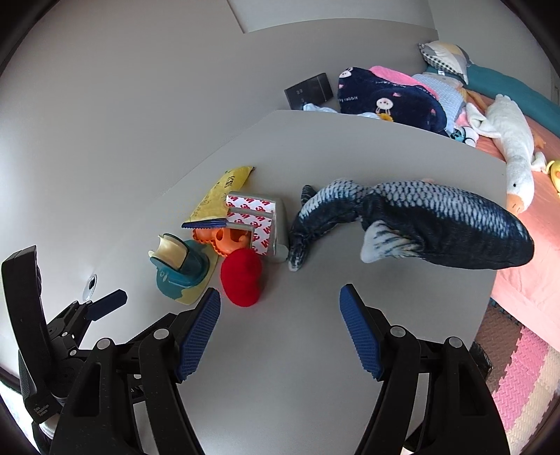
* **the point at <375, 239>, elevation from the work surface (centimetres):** 6
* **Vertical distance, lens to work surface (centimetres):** 16
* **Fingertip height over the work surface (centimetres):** 4
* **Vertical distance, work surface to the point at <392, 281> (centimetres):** 0
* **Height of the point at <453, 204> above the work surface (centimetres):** 6
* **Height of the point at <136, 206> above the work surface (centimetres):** 2
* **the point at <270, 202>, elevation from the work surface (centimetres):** 3
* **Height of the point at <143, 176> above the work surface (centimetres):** 6
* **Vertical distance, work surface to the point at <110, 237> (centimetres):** 2
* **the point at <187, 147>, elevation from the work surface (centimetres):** 5
